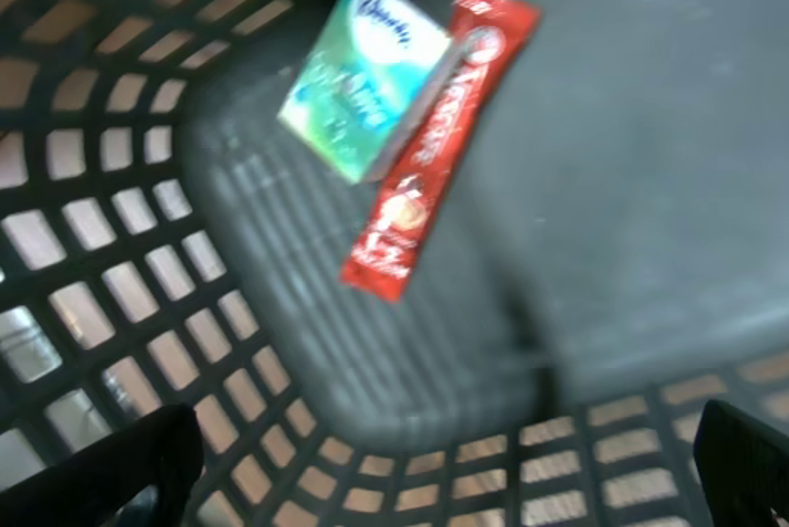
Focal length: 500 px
How far must you still advance to be level with the teal tissue pack at (373, 77) (cm)? Reply in plain English.
Along the gripper's pointing direction, the teal tissue pack at (373, 77) lies ahead of the fingertips by 14 centimeters.

distance left right from fingers to the teal tissue pack at (373, 77) (cm)? Reply in plain English.
Seen from the wrist camera, the teal tissue pack at (373, 77) is offset from the fingertips by 3 centimeters left.

How much higher or lower than the tool line is the teal tissue pack at (373, 77), as seen by the wrist camera (cm)? Reply in plain English.
In the eye-in-hand camera, the up/down gap between the gripper's aim and the teal tissue pack at (373, 77) is 5 centimeters up.

